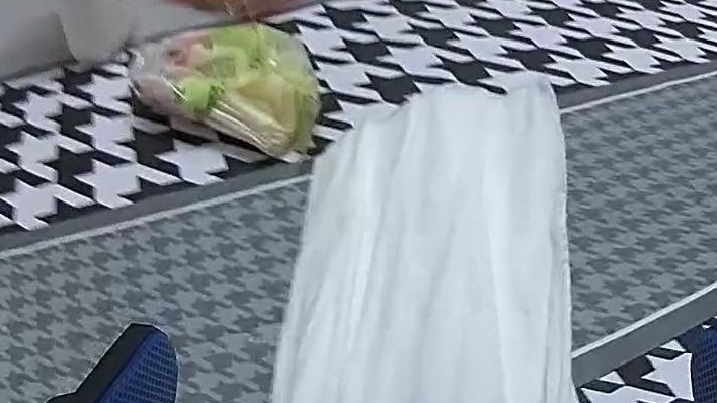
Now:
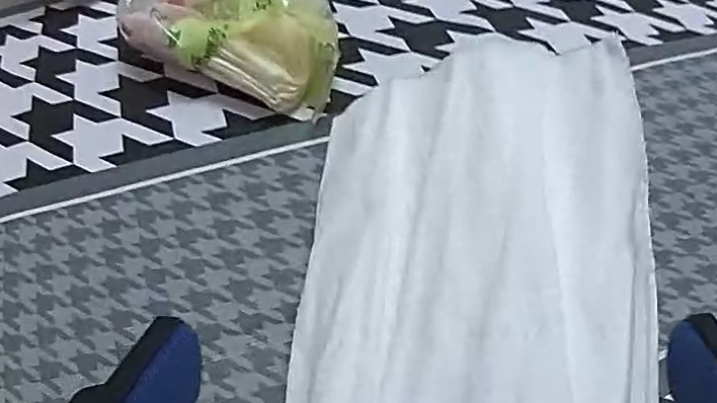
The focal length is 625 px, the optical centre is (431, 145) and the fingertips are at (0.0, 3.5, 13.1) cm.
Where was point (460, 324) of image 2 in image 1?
[411, 307]
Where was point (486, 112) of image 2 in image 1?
[437, 144]
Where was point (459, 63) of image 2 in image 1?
[416, 105]
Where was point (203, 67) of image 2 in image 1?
[204, 118]
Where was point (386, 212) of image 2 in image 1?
[355, 225]
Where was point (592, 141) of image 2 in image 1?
[524, 161]
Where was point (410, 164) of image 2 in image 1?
[375, 188]
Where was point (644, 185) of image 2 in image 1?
[565, 198]
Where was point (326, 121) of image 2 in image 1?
[310, 161]
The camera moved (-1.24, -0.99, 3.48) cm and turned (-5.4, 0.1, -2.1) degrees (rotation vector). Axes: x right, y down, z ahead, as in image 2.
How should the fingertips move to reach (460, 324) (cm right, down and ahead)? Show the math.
In image 1: (411, 307)
Lens distortion: small
Without the rotation = (411, 307) rotated by (5.4, -0.1, 2.1) degrees = (406, 245)
Shift in y = 245 − 324 = -79 px
Pixels from centre = 245 − 145 = 100 px
Depth = (focal length × move down − pixels from centre × move ahead) / shift = (625 × (-0.99) − 100 × 3.48) / (-79) = (-618.75 − 348) / (-79) = -966.75 / (-79) = 12.2 cm
Right of the camera = (x − centre x) × depth / focal length = (460 − 431) × 12.2 / 625 = 0.6 cm
Down from the camera = (y − centre y) × depth / focal length = (324 − 145) × 12.2 / 625 = 3.5 cm
Offset = (right, down, depth) − fingertips = (0.6, 3.5, 12.2) − (0.0, 3.5, 13.1) = (0.6, 0.0, -0.9) cm
Between the fingers? yes
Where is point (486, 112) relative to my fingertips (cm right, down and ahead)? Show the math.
In image 1: (437, 144)
Lens distortion: small
Without the rotation = (437, 144) rotated by (5.4, -0.1, 2.1) degrees = (437, 85)
Shift in x = 437 − 486 = -49 px
Pixels from centre = 437 − 431 = 6 px
Depth = (focal length × move right − pixels from centre × move ahead) / shift = (625 × (-1.24) − 6 × 3.48) / (-49) = (-775 − 20.88) / (-49) = -795.88 / (-49) = 16.2 cm
Right of the camera = (x − centre x) × depth / focal length = (486 − 431) × 16.2 / 625 = 1.4 cm
Down from the camera = (y − centre y) × depth / focal length = (112 − 145) × 16.2 / 625 = -0.9 cm
Offset = (right, down, depth) − fingertips = (1.4, -0.9, 16.2) − (0.0, 3.5, 13.1) = (1.4, -4.4, 3.1) cm
Between the fingers? no
